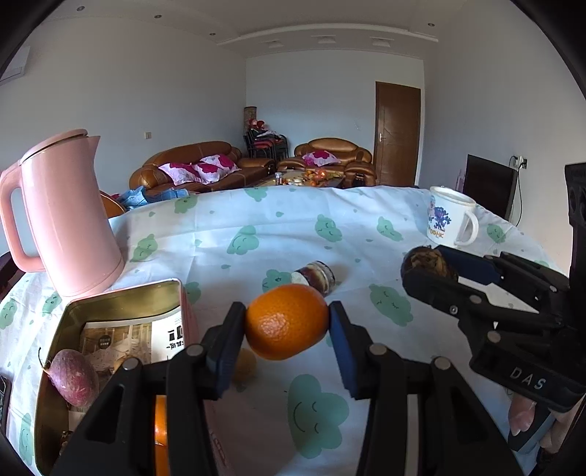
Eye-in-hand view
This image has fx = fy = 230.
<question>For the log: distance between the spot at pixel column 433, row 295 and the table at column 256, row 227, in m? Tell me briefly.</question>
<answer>0.30 meters or so.</answer>
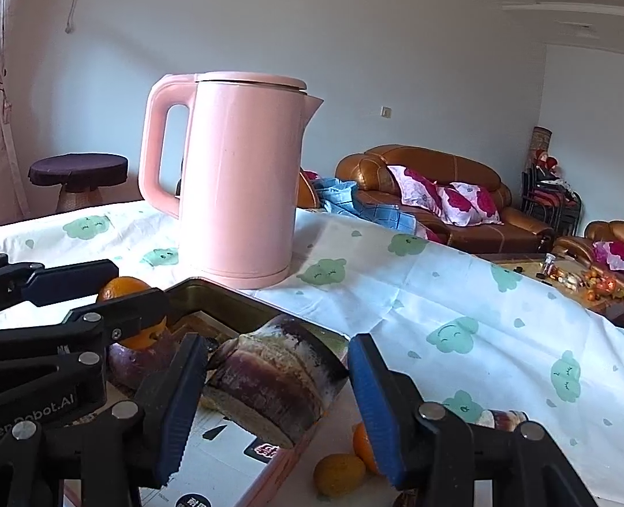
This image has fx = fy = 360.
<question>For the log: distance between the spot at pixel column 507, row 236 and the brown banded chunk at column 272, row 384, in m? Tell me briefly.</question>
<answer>2.99 meters or so.</answer>
